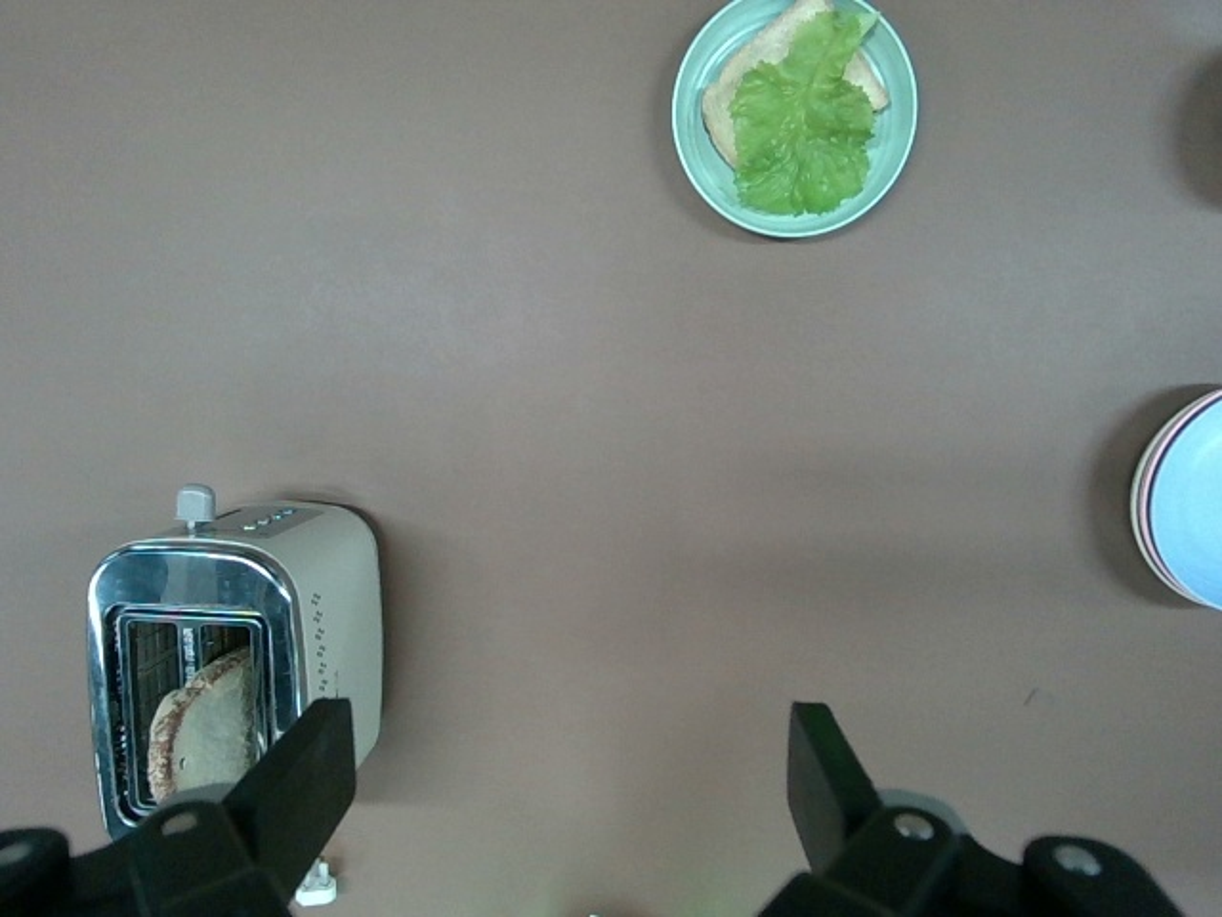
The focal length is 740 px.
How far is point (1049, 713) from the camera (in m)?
0.687
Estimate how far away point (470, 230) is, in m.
0.636
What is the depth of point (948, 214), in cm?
62.5
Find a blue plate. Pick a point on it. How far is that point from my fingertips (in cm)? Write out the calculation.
Where the fingertips would meet: pixel (570, 746), depth ≈ 16.4 cm
Blue plate: pixel (1186, 491), depth ≈ 63.9 cm
Forward = object depth − fingertip depth = 63.9 − 16.4 = 47.5 cm
Right of the fingertips ≈ 50.6 cm
Down from the fingertips ≈ -4.0 cm
Distance = √(forward² + right² + down²) = √(47.5² + 50.6² + (-4.0)²) = 69.5 cm
